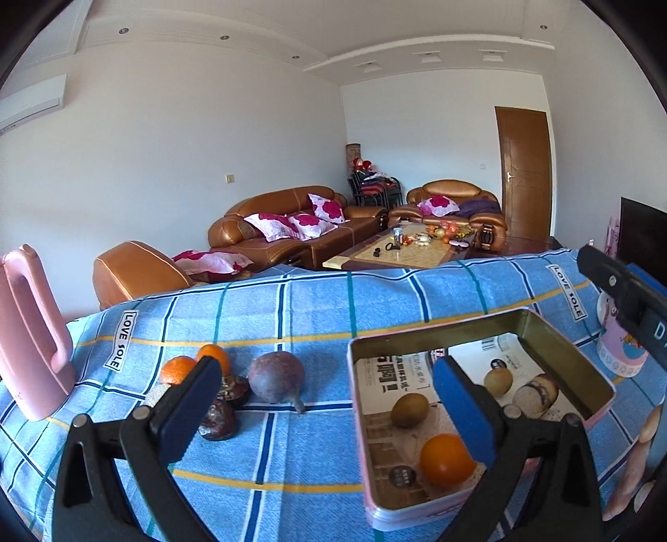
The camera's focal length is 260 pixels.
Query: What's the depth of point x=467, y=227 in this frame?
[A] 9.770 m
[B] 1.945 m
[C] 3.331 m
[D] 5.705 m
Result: [B]
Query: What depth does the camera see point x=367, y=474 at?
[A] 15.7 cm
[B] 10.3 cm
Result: [B]
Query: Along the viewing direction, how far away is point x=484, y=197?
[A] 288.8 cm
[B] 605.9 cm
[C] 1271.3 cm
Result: [A]
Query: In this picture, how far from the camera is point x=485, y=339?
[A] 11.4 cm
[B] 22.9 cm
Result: [B]
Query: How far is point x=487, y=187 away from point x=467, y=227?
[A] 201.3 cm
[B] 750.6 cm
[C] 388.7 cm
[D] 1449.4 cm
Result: [A]
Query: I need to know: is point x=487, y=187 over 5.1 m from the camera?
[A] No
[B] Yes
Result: [A]
